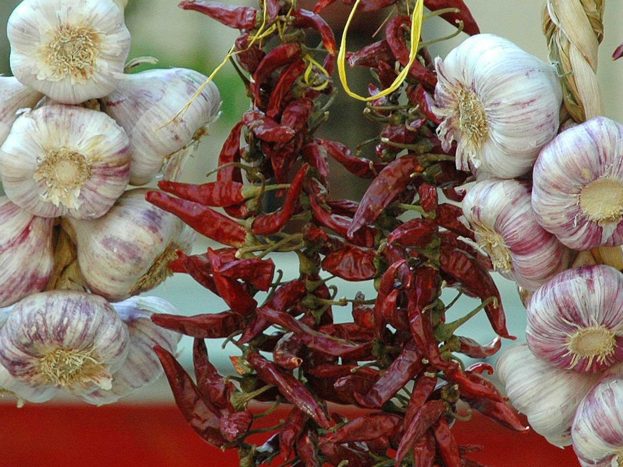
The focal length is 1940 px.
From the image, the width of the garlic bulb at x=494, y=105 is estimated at 2.2 inches.
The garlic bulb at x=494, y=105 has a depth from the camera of 34.3 inches.
